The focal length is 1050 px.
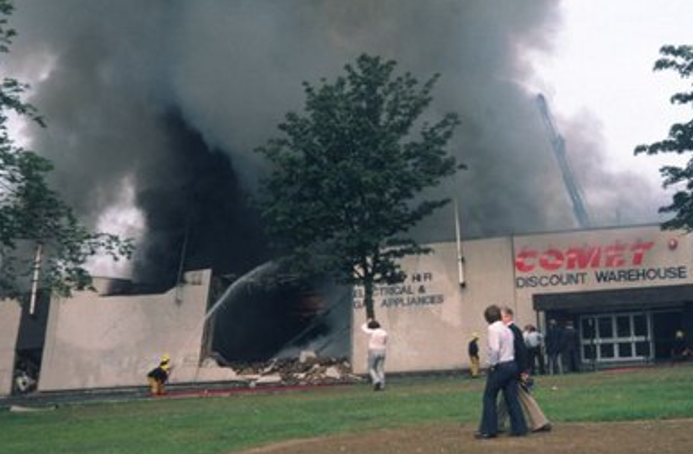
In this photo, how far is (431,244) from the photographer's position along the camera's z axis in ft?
170

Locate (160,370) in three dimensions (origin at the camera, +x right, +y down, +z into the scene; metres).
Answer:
(-7.13, 5.53, 41.46)

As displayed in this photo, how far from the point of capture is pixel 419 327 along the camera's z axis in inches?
2042

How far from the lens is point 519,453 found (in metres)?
12.5

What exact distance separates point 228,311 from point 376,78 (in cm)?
2467

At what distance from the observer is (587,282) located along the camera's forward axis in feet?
161

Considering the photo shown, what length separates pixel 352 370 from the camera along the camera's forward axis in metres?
51.3

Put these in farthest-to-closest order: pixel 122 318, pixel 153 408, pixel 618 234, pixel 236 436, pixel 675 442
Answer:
pixel 122 318
pixel 618 234
pixel 153 408
pixel 236 436
pixel 675 442

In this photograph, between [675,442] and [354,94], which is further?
[354,94]

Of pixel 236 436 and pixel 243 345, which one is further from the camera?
pixel 243 345

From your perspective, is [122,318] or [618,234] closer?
[618,234]

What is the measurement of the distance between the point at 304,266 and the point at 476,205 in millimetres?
25601

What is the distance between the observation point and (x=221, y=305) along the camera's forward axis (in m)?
56.2

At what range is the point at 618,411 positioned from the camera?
672 inches

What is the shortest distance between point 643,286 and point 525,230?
14902mm

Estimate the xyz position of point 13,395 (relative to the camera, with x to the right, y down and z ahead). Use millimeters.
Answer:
(-17713, 8993, 58049)

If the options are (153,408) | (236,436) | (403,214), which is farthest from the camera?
(403,214)

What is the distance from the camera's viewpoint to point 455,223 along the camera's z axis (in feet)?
177

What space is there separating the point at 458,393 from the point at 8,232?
1647cm

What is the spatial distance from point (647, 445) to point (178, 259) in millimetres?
55509

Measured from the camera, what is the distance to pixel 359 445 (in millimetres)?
14630

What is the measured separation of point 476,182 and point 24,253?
25567mm

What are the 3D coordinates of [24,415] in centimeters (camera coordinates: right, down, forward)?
(-923, 541, 3126)
